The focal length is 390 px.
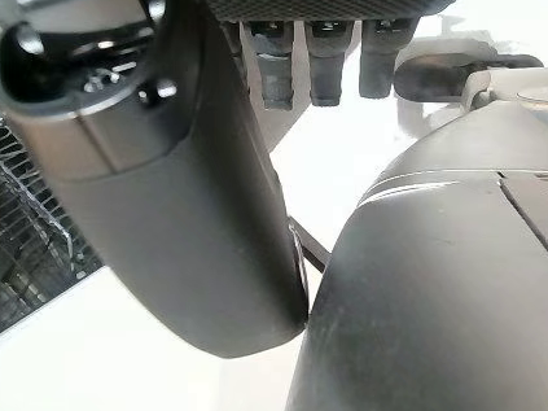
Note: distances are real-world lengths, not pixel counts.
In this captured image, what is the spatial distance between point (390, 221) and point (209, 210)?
0.045 m

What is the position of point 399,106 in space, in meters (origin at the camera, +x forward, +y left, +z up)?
(0.588, -0.195, 0.153)

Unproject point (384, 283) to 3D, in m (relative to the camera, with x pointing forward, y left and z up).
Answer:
(0.072, -0.020, -0.014)

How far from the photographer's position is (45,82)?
4.9 cm

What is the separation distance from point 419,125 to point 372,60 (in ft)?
1.549

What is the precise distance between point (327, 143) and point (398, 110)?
5.02 inches

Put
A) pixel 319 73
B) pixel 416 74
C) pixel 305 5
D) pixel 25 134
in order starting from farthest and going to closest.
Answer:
1. pixel 416 74
2. pixel 319 73
3. pixel 305 5
4. pixel 25 134

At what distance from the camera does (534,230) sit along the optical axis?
0.072 metres

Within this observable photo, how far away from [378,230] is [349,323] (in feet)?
0.077

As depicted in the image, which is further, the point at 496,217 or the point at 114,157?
the point at 496,217

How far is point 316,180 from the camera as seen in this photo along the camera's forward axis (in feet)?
2.227

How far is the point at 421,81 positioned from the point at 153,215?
1.850 feet

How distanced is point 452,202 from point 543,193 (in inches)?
0.74

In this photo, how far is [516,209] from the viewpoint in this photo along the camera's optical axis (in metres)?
0.078

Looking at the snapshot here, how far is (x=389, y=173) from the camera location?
11.2 centimetres

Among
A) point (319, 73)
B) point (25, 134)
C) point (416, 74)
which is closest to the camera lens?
point (25, 134)

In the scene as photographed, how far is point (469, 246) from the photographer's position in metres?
0.071

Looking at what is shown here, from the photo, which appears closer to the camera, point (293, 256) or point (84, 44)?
point (84, 44)

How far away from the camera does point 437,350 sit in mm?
59

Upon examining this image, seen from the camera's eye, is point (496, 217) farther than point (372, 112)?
No

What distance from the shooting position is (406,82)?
55.8 cm

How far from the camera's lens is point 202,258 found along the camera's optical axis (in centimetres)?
6.4

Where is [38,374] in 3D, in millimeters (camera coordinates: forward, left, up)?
(394, 223, -159)
